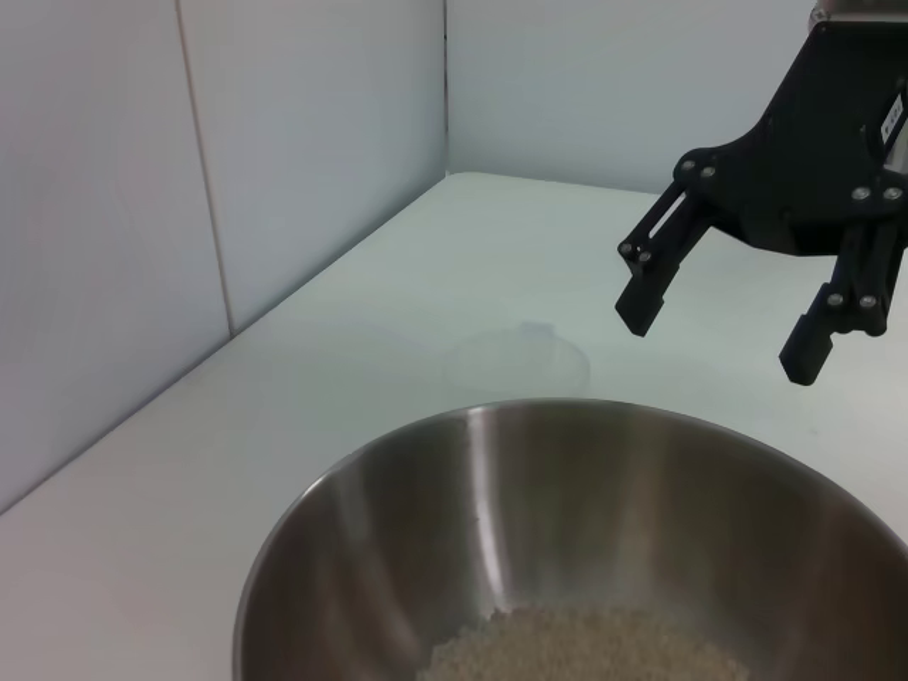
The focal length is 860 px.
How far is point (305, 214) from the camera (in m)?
0.665
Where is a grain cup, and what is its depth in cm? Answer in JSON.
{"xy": [517, 363], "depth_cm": 56.2}
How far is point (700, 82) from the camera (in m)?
0.780
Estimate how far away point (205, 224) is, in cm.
55.3
